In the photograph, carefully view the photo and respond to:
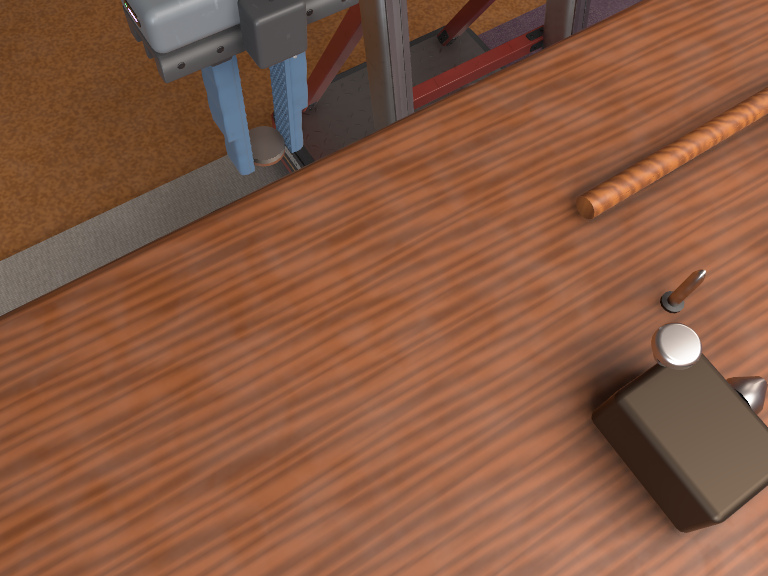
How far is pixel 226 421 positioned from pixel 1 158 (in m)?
1.38

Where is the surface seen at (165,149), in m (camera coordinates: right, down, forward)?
(-0.527, -0.334, 1.703)

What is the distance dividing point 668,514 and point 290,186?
45.2 cm

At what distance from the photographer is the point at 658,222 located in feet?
2.35

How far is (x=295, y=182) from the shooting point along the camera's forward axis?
0.71m

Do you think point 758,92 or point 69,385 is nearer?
point 69,385

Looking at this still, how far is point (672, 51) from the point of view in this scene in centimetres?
82.1

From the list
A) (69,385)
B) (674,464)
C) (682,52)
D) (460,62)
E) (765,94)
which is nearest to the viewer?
(674,464)

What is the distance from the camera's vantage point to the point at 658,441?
1.782ft

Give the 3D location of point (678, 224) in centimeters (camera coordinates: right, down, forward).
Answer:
(29.8, -6.4, 71.5)

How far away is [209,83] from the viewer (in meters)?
0.45

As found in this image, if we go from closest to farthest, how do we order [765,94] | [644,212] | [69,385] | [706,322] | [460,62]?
[69,385], [706,322], [644,212], [765,94], [460,62]

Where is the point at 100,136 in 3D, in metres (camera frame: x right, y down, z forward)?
(-0.685, -0.366, 1.708)

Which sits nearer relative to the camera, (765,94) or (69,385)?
(69,385)

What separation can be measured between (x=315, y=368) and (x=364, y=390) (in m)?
0.05

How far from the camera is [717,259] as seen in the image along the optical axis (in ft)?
2.30

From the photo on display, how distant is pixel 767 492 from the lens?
601 millimetres

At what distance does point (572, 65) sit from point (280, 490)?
0.56 metres

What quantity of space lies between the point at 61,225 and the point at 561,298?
129.7cm

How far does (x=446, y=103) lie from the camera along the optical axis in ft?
2.52

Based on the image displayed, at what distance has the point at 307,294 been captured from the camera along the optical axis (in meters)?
0.66

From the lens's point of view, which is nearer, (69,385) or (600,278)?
(69,385)

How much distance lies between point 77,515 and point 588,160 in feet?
1.92
